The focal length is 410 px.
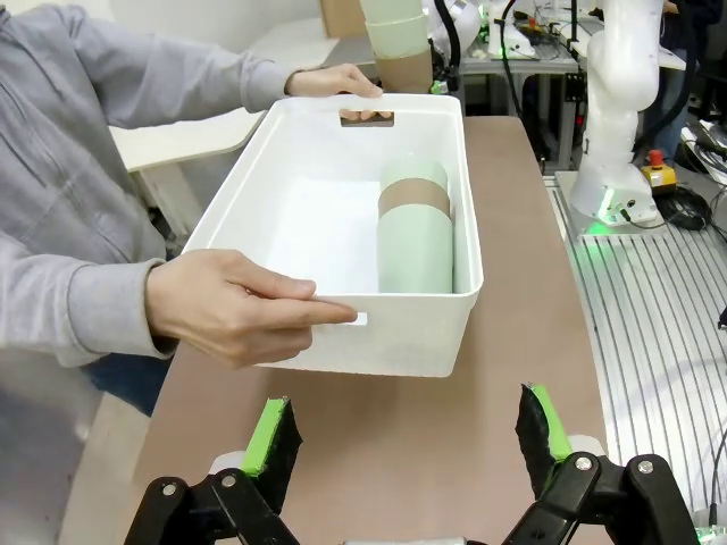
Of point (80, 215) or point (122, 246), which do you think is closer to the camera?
point (80, 215)

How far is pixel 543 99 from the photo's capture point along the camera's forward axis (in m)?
2.12

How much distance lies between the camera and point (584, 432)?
41.1 cm

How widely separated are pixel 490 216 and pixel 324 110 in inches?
13.21

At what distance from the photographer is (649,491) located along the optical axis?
0.07 metres

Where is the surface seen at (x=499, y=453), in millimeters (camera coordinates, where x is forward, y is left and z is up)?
(419, -151, -196)

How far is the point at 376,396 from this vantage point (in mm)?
498

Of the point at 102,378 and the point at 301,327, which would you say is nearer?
the point at 301,327

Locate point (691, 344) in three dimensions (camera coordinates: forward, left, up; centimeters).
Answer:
(57.9, -59.8, -11.9)

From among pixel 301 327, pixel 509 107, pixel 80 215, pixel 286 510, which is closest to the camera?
pixel 301 327

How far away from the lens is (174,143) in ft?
3.93

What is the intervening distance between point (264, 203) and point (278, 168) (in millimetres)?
71

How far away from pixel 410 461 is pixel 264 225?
32.6 centimetres

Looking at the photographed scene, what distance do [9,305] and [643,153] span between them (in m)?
1.21

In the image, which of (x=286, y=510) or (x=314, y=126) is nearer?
(x=286, y=510)

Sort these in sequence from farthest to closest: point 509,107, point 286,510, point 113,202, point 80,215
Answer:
1. point 509,107
2. point 113,202
3. point 80,215
4. point 286,510

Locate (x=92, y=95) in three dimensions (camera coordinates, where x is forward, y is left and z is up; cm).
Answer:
(48.3, 41.2, 27.8)

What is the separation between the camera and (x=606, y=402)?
1.843 feet

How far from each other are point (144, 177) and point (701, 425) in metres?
2.58

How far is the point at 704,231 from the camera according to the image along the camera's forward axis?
75.3 cm

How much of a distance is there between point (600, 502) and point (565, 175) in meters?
1.04

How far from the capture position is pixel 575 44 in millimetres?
1660

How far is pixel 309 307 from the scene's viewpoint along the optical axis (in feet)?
0.91
